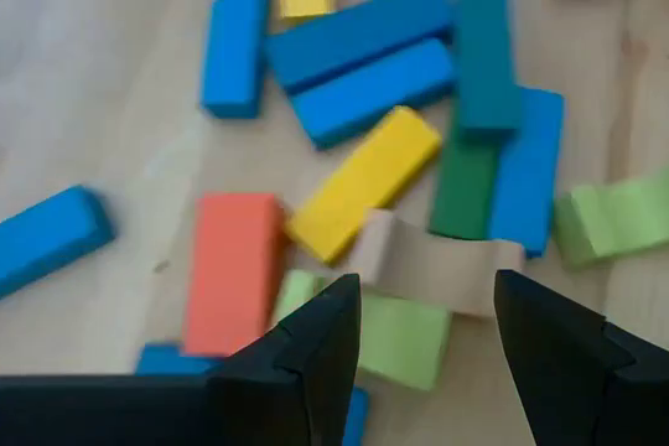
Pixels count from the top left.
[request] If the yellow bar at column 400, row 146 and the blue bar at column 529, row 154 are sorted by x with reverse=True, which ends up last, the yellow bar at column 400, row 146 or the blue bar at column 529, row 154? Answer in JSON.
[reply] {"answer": "the yellow bar"}
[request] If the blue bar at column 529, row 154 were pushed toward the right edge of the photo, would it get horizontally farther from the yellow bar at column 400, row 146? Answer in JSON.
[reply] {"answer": "yes"}
